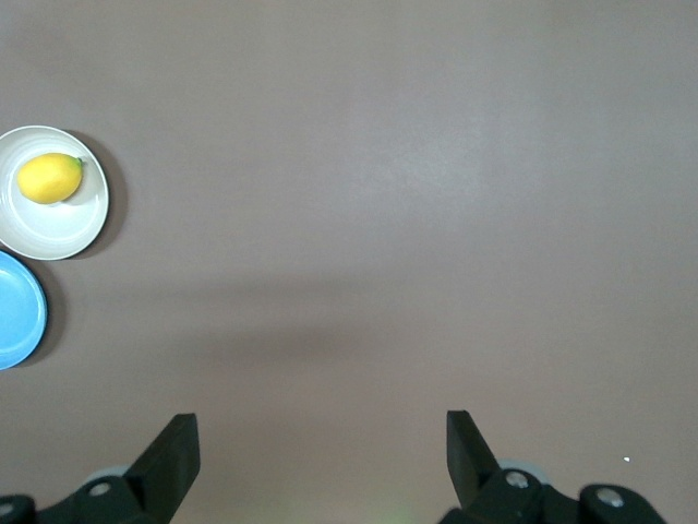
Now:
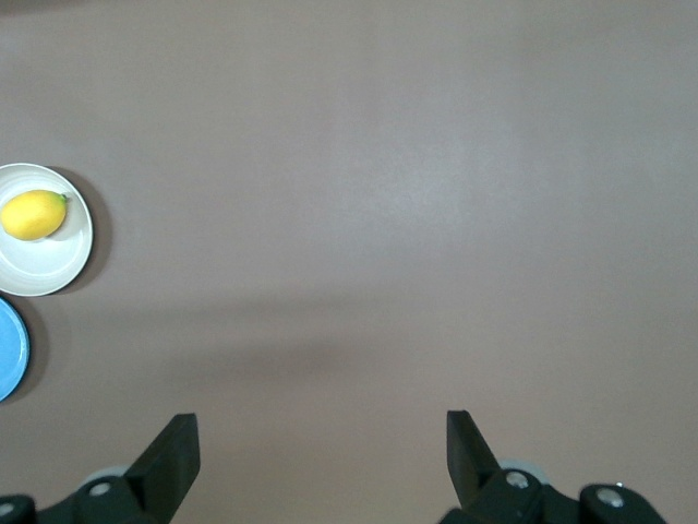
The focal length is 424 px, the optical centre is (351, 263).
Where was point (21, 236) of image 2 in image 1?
[37, 199]
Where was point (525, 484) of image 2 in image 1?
on the gripper
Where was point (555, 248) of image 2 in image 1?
[574, 223]
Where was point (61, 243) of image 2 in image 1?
[77, 208]
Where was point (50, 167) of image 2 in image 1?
[66, 130]
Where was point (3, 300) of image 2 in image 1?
[20, 263]
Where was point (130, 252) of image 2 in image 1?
[145, 218]
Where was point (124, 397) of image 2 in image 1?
[140, 362]
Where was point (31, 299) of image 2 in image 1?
[47, 263]
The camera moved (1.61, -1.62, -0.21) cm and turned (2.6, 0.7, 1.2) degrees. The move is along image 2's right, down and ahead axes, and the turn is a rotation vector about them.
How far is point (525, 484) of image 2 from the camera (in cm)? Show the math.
In image 1: it moves with the camera, so can't triangulate
Depth ≈ 10.1 cm
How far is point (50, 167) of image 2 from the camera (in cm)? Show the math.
In image 1: (66, 130)
Lens distortion: small
Corrected for the turn = (66, 130) rotated by (-2.6, -0.7, -1.2) degrees = (60, 156)
Shift in y = 156 - 167 = -11 px
Pixels from centre = 156 - 263 = -107 px
Depth = (focal length × move down - pixels from centre × move ahead) / shift = (424 × (-1.62) - (-107) × (-0.21)) / (-11) = (-686.88 - 22.47) / (-11) = -709.35 / (-11) = 64.5 cm
